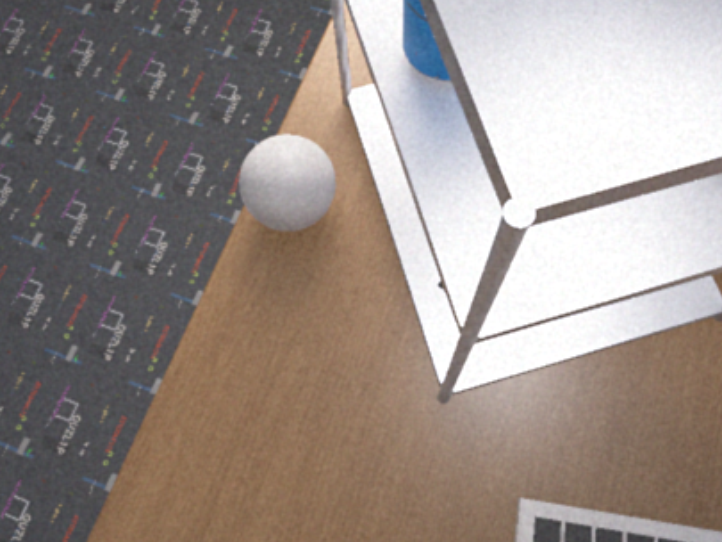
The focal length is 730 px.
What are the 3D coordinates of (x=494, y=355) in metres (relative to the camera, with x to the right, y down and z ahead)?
(0.091, 0.057, 0.502)

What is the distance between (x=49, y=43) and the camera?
5.377 feet

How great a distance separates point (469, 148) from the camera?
1.249ft

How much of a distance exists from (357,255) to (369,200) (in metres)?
0.05

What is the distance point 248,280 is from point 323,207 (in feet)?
0.27

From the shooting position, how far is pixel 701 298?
508 mm

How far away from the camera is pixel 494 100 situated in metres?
0.21

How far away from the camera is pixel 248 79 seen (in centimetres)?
158.7

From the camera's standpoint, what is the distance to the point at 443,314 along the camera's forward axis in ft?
1.68

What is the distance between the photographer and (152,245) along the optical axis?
147.0 cm

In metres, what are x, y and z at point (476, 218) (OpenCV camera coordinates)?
(0.059, -0.027, 0.368)

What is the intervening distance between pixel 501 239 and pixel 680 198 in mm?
197

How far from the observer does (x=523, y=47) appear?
0.22m

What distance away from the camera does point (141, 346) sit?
1404 mm

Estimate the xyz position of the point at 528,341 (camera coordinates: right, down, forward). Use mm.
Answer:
(115, 48, 504)
